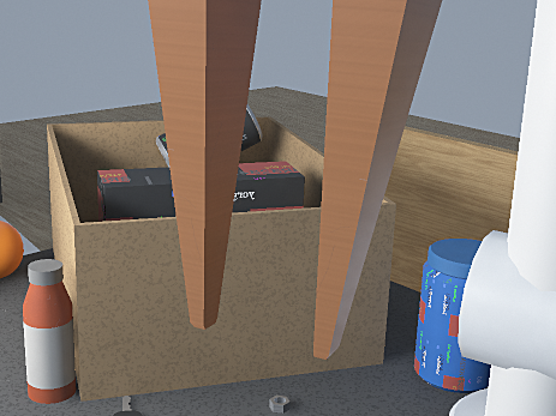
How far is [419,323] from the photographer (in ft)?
2.68

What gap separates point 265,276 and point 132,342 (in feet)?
0.45

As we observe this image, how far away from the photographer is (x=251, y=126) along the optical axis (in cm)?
104.2

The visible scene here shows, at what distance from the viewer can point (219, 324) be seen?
783mm

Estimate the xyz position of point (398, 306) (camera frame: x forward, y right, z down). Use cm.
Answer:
(98.9, 14.0, 11.5)

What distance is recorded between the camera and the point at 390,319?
954 mm

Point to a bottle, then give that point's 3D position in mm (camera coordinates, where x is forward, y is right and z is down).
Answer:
(48, 335), at (737, -202, 112)

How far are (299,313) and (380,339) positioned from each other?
9.5 cm

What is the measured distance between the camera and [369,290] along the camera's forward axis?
2.699 ft

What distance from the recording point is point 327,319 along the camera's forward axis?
0.766ft

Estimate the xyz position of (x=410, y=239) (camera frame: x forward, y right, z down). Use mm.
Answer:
(1437, 224, 53)

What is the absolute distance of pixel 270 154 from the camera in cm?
115.3

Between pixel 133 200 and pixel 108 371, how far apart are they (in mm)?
190

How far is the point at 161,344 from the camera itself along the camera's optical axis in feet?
2.53
